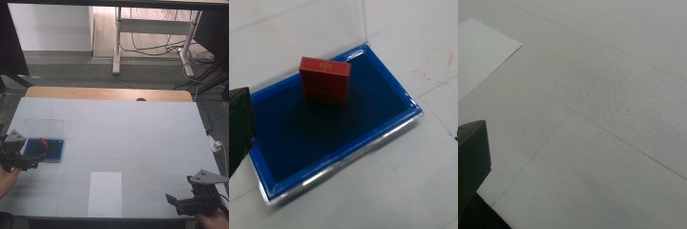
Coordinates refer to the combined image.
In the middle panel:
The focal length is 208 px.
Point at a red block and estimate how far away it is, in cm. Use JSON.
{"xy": [324, 81], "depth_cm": 14.5}
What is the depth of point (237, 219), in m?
0.142
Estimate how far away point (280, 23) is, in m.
0.226
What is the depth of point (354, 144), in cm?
15.4
